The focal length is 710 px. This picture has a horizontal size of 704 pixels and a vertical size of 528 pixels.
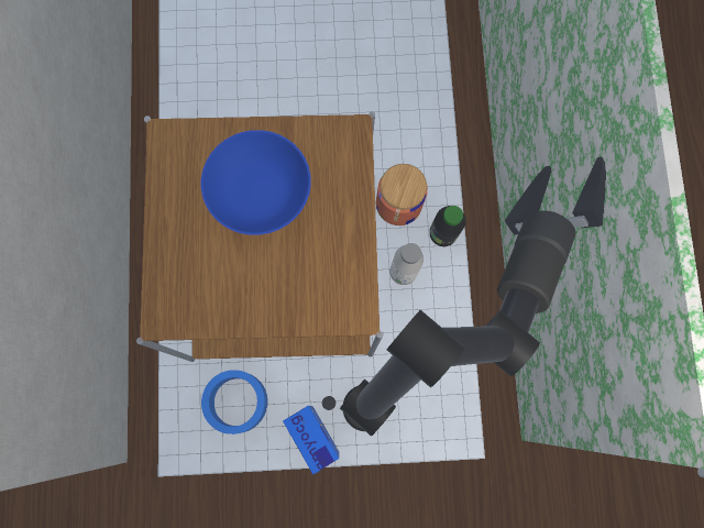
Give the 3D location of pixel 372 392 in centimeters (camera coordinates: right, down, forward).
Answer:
(2.6, 16.5, 92.1)

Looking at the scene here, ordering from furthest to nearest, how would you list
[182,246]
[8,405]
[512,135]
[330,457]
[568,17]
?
[512,135] > [568,17] > [8,405] > [330,457] > [182,246]

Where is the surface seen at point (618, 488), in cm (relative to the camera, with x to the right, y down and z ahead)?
(68.6, 57.8, 183.5)

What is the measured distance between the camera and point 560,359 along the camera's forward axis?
4.902 ft

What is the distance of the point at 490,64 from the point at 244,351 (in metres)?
1.220

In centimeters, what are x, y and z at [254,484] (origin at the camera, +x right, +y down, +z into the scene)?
(-24.9, 56.4, 182.6)

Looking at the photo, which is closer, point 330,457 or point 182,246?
point 182,246

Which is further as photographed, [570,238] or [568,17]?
[568,17]

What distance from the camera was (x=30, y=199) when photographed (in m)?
1.324

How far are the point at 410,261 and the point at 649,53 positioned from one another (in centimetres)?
45.0

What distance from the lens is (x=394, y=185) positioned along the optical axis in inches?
44.83

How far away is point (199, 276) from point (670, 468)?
4.862 feet

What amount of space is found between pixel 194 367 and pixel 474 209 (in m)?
1.053

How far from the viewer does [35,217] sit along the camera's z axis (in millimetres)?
1345

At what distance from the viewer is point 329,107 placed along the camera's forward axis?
1.278m

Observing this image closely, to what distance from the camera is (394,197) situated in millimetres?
1135

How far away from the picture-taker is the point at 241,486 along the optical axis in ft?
5.986

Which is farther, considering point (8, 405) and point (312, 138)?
point (8, 405)

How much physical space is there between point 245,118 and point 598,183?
48.4 centimetres

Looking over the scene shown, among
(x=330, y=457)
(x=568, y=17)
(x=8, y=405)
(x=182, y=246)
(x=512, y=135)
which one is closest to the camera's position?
(x=182, y=246)

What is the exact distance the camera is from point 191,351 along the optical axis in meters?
1.181

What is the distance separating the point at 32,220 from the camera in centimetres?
132.9

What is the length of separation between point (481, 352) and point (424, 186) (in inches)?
15.81
